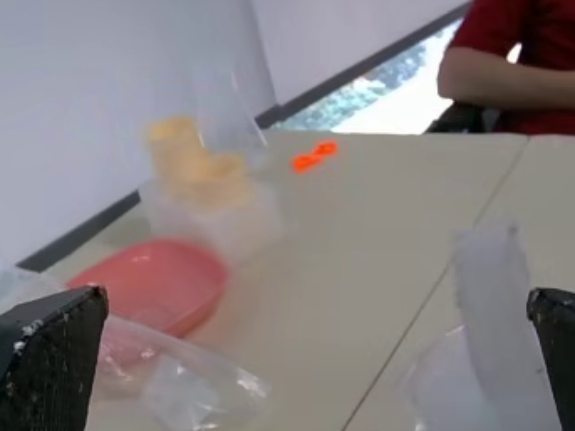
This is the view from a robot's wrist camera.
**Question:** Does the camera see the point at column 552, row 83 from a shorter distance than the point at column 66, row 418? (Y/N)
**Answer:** N

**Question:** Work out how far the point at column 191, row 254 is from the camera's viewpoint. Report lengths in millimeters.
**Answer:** 568

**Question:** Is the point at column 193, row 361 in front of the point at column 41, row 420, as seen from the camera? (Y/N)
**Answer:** N

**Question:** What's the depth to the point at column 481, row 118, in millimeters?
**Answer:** 1106

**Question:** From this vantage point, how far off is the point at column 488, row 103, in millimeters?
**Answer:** 1077

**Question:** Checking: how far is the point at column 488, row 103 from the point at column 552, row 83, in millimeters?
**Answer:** 101

